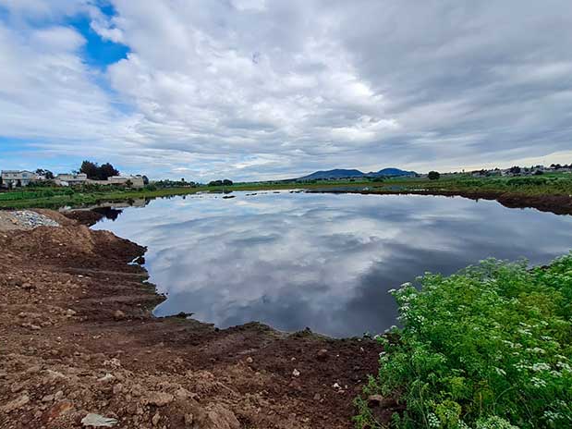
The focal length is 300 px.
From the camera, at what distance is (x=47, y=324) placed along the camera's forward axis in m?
7.55

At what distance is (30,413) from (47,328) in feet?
15.7

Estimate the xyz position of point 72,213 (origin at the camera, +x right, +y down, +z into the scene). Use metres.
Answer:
(-27.31, -0.15, 38.61)

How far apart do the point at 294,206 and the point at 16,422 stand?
48297 millimetres

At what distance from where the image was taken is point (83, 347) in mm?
6459

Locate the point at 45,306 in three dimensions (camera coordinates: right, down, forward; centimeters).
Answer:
(-681, 261, 856)

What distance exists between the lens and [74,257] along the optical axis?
47.5 ft

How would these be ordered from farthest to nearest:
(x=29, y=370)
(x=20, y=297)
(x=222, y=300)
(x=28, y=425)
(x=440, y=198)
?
(x=440, y=198) → (x=222, y=300) → (x=20, y=297) → (x=29, y=370) → (x=28, y=425)

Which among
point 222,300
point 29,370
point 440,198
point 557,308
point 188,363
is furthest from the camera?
point 440,198

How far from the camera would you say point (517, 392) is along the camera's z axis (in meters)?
3.61

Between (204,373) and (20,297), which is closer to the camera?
(204,373)

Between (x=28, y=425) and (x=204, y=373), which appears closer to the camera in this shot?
(x=28, y=425)

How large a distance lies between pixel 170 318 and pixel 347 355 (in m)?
5.72

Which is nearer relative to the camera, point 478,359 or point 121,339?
point 478,359

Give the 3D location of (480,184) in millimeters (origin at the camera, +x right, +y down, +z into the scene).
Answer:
(47867, -7324, 73854)

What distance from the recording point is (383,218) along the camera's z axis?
3307 centimetres

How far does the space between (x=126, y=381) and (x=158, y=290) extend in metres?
8.50

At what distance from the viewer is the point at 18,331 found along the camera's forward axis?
6.62 metres

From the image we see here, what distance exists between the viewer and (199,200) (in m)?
74.7

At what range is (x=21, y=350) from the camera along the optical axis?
5.56 metres

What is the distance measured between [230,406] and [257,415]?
0.43 metres

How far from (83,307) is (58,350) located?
364 cm

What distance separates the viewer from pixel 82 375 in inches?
178
